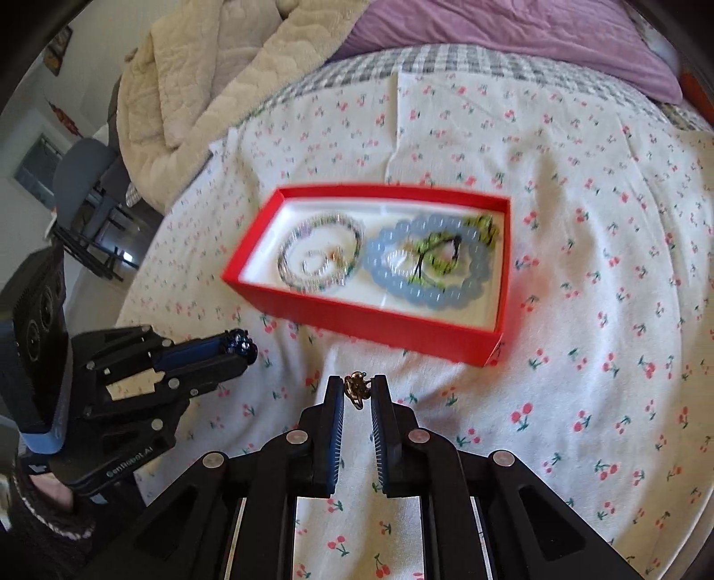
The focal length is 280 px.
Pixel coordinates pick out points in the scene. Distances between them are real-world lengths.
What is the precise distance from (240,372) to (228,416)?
0.074 meters

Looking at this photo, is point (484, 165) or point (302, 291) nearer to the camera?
point (302, 291)

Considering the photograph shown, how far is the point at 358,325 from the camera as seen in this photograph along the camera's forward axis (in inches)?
6.35

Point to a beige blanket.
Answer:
(213, 76)

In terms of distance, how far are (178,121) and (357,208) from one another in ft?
2.128

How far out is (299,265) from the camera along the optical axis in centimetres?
18.6

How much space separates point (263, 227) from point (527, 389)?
8.53 inches

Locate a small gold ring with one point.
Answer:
(357,387)

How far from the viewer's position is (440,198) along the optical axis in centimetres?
16.0

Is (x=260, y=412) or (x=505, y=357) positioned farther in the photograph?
(x=260, y=412)

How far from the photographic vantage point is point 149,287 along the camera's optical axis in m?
0.358

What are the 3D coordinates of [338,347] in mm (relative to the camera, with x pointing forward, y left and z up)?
(188, 13, -23)

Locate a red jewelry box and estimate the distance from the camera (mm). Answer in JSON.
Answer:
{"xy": [357, 323], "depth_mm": 158}

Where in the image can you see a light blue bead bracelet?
(428, 263)

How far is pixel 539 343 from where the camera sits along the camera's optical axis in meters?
0.142

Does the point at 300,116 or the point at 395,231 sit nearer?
the point at 395,231

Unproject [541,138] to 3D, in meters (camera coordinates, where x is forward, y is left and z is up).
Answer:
(0.189, -0.185, 0.177)

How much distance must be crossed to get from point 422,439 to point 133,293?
0.534 m

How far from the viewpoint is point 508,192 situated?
19.0cm

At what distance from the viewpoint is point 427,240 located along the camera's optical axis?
0.160 meters

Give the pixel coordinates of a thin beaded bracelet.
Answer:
(320, 256)

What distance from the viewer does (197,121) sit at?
0.425 meters

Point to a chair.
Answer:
(84, 178)
